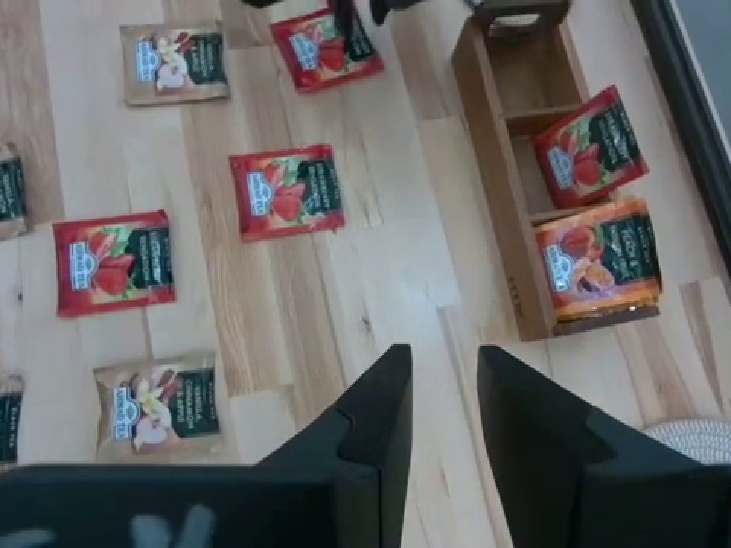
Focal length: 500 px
The picture puts the wooden tray at <495, 183> at a depth of 36.3 centimetres.
Comparing the spot at pixel <373, 481> and the spot at pixel <643, 382>, the more distant object is the spot at pixel <643, 382>.
Relative to the camera, the pale round disc at <716, 446> sits at a depth of 34.9 centimetres.
The estimated depth of the spot at pixel <168, 477> from the camera is 3.6 centimetres.
The range from the camera to the spot at pixel <41, 442> is 32.5 centimetres.
From the lens, the spot at pixel <296, 370> is about 34.6 centimetres away.
Between the spot at pixel <469, 296> and the spot at pixel <643, 437>, the one closer to the camera is the spot at pixel <643, 437>.
